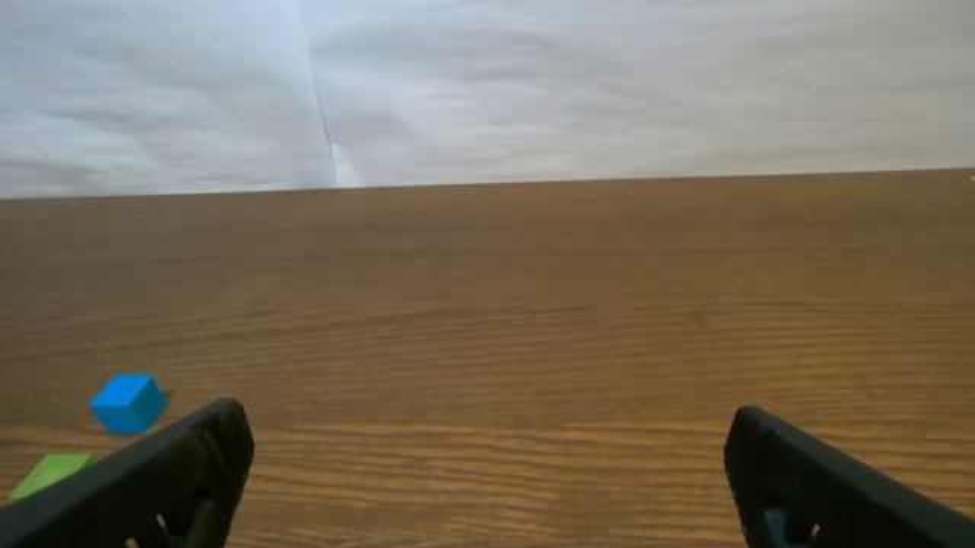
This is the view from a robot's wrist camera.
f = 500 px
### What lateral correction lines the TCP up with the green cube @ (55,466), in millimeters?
Best guess: 234 millimeters to the left.

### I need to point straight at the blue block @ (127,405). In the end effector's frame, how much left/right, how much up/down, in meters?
Go 0.226 meters to the left and 0.142 meters down.

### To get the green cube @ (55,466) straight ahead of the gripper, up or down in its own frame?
To aim directly at the green cube @ (55,466), the end effector must shift, in its own frame, down.

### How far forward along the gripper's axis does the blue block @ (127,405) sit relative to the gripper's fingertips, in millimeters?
157 millimeters ahead.

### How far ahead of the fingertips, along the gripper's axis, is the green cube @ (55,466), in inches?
4.3 inches from the fingertips.

